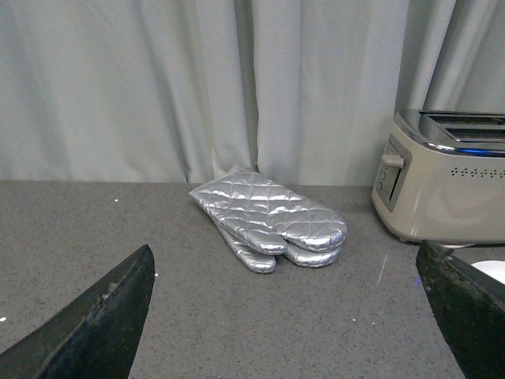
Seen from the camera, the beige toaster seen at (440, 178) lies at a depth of 451 millimetres.
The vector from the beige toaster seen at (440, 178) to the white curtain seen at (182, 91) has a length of 456 millimetres.
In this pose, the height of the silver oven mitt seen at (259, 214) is 50 millimetres.
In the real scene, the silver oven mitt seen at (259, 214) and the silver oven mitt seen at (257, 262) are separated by 102 millimetres, point to point.
